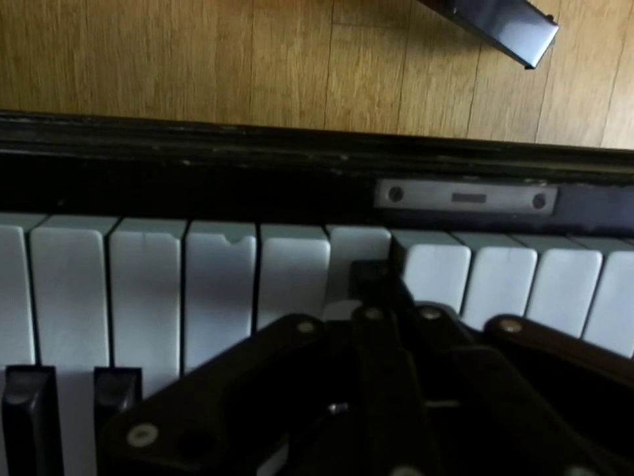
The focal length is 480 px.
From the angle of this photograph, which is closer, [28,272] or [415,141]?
[28,272]

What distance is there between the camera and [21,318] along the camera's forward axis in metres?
0.148

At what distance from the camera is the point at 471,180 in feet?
0.592

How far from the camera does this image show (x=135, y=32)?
2.609 feet

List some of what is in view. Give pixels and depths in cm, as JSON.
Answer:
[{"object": "metal plate", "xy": [467, 198], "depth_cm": 18.1}]

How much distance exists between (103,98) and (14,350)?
0.774 m

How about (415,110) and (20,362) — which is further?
(415,110)

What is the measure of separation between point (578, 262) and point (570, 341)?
0.064 m

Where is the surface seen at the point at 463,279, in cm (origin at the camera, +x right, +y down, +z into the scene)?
(4.9, 1.4, 16.8)

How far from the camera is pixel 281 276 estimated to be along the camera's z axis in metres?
0.157

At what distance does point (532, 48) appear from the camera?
0.802 meters

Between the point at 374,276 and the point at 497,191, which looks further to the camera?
the point at 497,191

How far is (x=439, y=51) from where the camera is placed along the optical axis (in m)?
0.890

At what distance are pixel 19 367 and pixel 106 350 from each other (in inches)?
1.15

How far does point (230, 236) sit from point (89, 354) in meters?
0.062

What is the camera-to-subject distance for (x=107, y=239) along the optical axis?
0.479 feet

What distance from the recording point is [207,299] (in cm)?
15.6

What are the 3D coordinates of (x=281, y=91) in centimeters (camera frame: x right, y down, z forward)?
(-6.5, -26.2, 86.4)
